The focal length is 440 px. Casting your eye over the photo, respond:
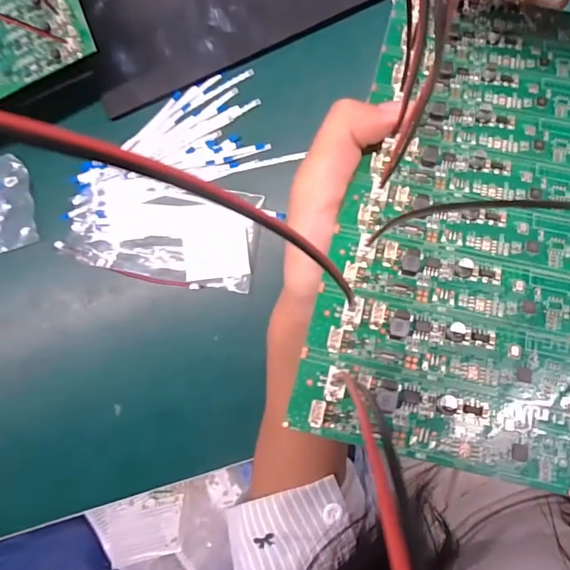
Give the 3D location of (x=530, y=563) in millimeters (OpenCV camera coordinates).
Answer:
(168, 188, 286)

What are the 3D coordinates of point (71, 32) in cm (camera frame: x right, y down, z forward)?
(-14.8, -18.2, 32.7)

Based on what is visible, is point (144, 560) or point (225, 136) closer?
point (225, 136)

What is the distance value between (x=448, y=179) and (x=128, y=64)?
0.32 m

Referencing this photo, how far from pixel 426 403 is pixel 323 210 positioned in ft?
0.24

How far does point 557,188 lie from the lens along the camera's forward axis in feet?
0.48

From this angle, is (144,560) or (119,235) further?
(144,560)

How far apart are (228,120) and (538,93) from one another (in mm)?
251

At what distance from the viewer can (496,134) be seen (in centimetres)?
15.7

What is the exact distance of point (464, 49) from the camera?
0.17 meters

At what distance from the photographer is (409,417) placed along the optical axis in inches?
5.05

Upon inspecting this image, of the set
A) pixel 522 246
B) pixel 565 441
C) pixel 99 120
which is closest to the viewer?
pixel 565 441

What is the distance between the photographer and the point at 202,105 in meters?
0.37

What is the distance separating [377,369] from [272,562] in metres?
0.20

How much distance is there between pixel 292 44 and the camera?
0.33 meters

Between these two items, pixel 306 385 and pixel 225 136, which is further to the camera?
pixel 225 136

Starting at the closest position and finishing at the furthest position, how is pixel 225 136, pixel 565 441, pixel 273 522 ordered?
1. pixel 565 441
2. pixel 273 522
3. pixel 225 136

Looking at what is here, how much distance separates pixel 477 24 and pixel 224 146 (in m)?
0.23

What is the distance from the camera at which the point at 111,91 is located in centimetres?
37.6

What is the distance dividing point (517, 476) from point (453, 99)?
0.452ft

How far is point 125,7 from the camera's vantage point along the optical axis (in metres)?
0.37

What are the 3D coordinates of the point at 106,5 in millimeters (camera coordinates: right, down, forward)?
(-143, -232, 372)

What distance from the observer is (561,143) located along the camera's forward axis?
0.15m
